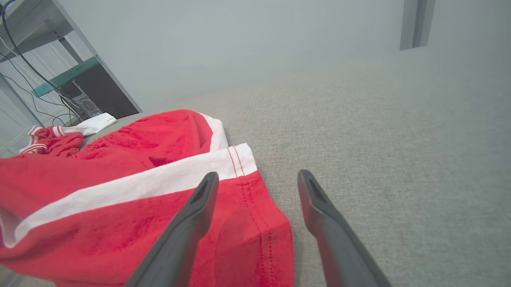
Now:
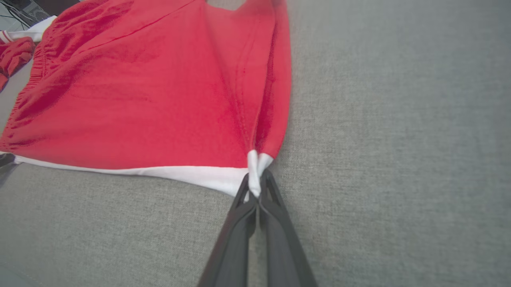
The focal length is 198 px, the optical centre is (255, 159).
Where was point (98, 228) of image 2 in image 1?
out of view
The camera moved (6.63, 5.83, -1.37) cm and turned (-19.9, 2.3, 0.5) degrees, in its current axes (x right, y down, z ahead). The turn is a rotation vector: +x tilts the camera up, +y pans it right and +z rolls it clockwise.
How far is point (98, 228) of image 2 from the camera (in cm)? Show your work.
In image 1: out of view, so can't triangulate
Estimated depth ≈ 13.0 cm
